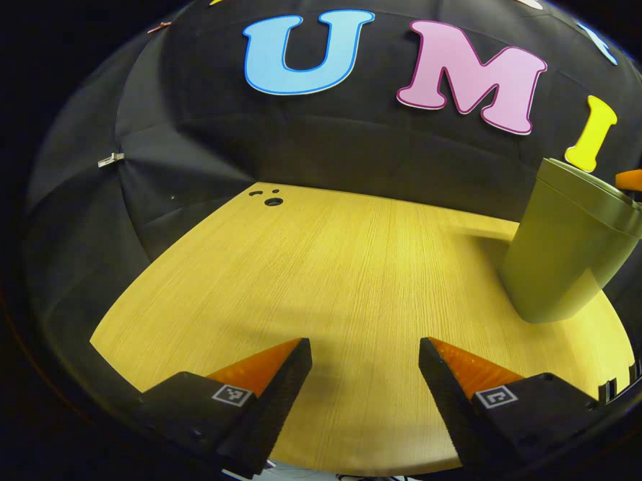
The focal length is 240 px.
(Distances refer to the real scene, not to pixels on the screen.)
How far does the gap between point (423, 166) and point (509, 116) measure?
281 millimetres

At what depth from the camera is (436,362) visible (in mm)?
104

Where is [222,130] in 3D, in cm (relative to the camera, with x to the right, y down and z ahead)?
(-31.4, -37.1, 58.4)

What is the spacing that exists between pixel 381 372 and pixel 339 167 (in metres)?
0.56

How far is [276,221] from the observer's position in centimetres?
56.3

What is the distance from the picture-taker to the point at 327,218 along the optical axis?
57.6 cm

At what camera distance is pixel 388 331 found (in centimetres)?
29.6

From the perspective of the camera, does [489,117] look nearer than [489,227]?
Yes

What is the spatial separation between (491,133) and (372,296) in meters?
0.51

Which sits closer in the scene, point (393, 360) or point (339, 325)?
point (393, 360)

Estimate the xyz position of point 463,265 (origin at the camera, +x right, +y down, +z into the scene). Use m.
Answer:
(0.296, 0.059, 0.414)

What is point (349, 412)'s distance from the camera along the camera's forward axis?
19.3 cm

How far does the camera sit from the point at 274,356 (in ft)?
0.41

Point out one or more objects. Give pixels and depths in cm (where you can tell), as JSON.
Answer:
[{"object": "green bin", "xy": [569, 253]}, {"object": "wooden table", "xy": [334, 277], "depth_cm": 39.6}]

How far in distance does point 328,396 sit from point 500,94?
2.350 feet

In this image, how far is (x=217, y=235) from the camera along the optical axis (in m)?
0.51

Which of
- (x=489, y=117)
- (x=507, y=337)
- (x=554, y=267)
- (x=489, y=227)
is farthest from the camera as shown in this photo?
(x=489, y=227)

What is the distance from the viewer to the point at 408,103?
1.368 ft
